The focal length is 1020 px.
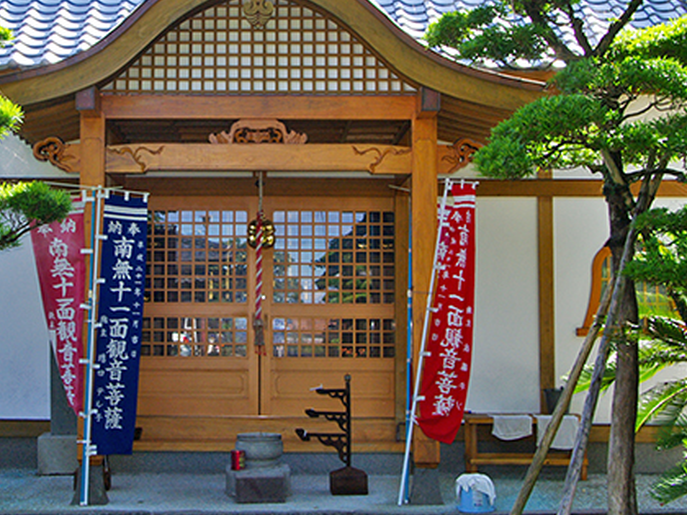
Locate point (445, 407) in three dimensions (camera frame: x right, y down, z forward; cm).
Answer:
(91, 135, 950)

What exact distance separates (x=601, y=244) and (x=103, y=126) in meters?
5.52

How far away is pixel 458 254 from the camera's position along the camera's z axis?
9749mm

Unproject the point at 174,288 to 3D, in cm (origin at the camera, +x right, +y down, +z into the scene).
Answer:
(-187, 35, 1119)

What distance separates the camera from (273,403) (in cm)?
1123

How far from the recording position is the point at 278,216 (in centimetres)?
1129

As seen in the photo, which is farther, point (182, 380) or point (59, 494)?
point (182, 380)

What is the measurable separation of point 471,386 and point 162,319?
11.2ft

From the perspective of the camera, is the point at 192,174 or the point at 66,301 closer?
the point at 66,301

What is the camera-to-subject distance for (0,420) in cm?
1061

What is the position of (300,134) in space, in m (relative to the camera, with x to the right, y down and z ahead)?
(-0.40, -1.13, 9.40)

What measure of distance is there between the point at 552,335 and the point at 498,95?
3.10 m

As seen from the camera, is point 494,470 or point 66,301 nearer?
point 66,301

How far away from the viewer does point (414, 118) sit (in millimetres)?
9470

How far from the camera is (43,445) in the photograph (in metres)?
9.81

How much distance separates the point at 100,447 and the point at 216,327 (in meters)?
2.50

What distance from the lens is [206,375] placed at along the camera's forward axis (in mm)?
11124

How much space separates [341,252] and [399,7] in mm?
2913

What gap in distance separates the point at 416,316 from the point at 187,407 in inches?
120

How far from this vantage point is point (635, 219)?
6861mm

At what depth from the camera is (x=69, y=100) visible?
9220 mm
